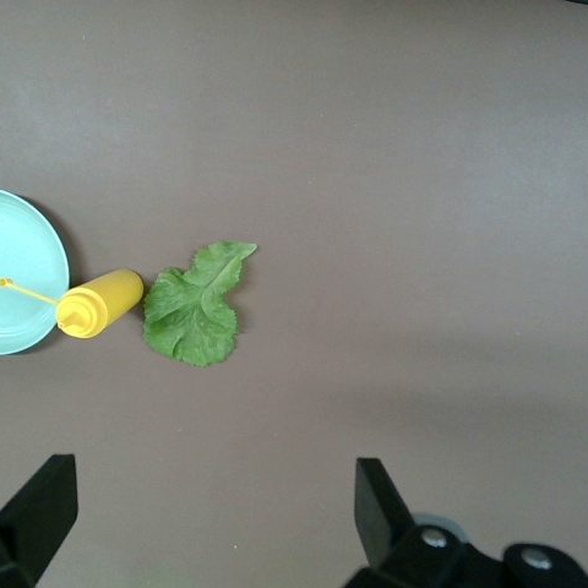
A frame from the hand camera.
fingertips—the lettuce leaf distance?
40.6 centimeters
